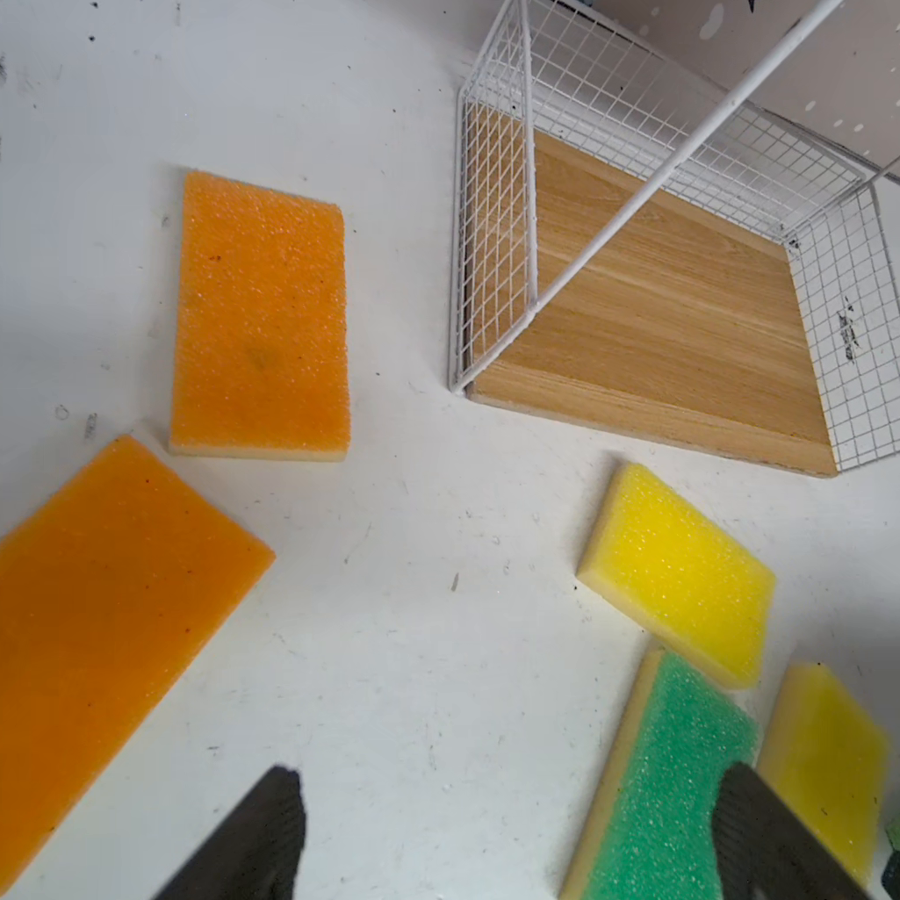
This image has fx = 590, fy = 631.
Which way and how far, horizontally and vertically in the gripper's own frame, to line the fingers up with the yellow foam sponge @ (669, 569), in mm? Move 92 mm to the right and 108 mm down.
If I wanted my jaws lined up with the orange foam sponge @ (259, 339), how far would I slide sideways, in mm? Estimate: 100 mm to the left.
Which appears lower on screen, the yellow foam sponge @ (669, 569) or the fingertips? In the photo, the fingertips appear lower than the yellow foam sponge @ (669, 569).
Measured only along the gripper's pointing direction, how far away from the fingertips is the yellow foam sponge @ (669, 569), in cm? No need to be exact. About 20 cm along the axis.
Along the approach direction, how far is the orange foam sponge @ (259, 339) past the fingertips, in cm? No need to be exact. Approximately 18 cm.
